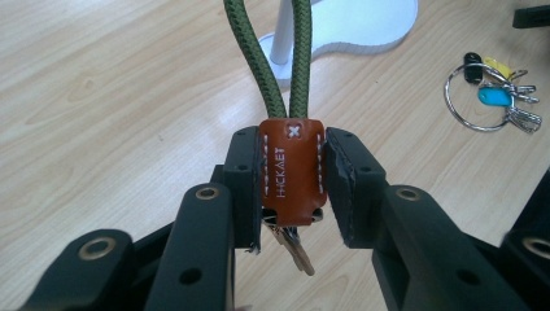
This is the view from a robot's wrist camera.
lens-to-point (345, 192) distance (cm) = 8.5
lens-to-point (463, 106) distance (cm) = 33.0
lens-to-point (304, 13) distance (cm) = 12.5
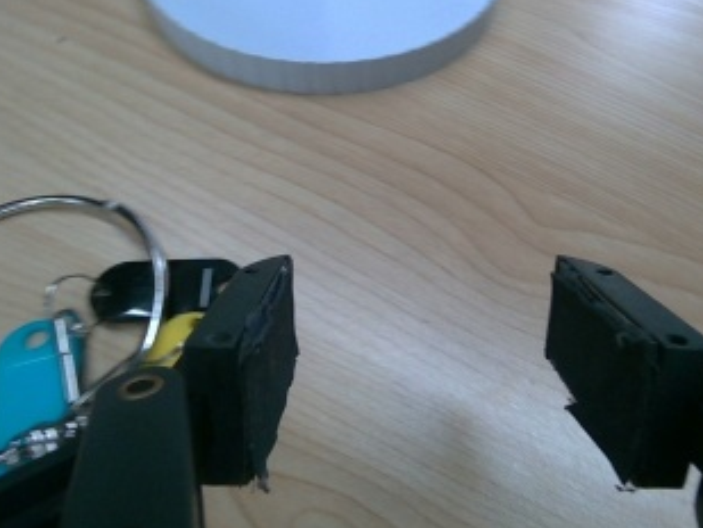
lens-to-point (194, 21) distance (cm) = 20.1
lens-to-point (531, 171) distance (cm) = 18.3
lens-to-point (624, 513) distance (cm) = 13.0
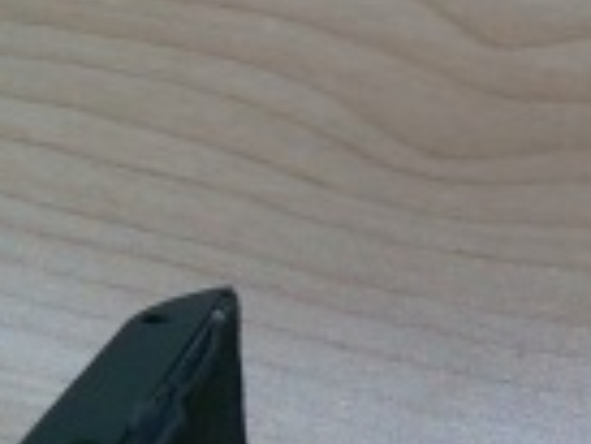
lens-to-point (40, 325) distance (cm) = 14.3
lens-to-point (278, 290) distance (cm) = 13.8
lens-to-point (399, 278) distance (cm) = 13.6
